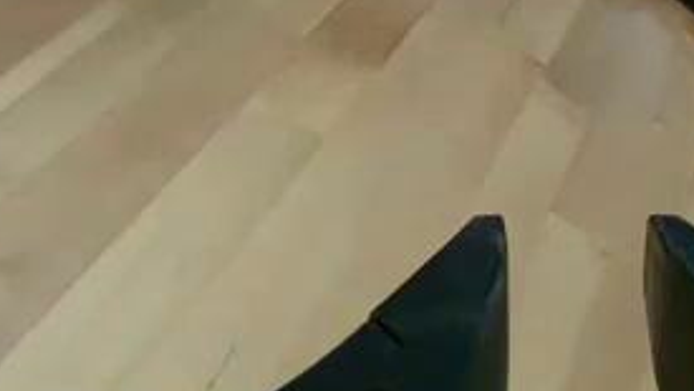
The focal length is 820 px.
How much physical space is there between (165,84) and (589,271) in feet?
0.906

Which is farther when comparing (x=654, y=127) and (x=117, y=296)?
(x=654, y=127)

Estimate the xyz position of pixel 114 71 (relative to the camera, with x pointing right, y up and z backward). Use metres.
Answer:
(-0.119, 0.066, -0.451)

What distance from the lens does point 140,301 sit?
399 mm

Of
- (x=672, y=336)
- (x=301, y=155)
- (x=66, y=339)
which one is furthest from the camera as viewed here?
(x=301, y=155)

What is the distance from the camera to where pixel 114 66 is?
0.452 metres

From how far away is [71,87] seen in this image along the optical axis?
43.7 cm

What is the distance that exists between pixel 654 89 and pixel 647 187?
0.105 meters

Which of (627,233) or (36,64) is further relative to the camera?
(627,233)

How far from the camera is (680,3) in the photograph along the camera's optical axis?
698 mm

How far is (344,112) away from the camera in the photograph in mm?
494

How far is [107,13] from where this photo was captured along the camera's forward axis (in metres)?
0.466

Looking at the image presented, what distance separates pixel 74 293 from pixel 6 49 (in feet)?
0.436

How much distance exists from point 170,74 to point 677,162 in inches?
14.59

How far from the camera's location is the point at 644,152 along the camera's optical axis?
22.87 inches

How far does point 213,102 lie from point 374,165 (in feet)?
0.319

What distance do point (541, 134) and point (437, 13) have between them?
113 mm

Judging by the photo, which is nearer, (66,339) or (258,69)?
(66,339)

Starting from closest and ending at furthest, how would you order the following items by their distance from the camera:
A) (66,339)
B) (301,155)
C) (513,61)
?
(66,339) < (301,155) < (513,61)

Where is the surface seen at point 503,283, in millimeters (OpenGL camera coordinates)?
(18, -10, -90)

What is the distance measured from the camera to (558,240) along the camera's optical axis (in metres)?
0.510

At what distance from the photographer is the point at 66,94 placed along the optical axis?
1.424ft

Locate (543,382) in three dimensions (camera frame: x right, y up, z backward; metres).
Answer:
(0.111, -0.104, -0.457)
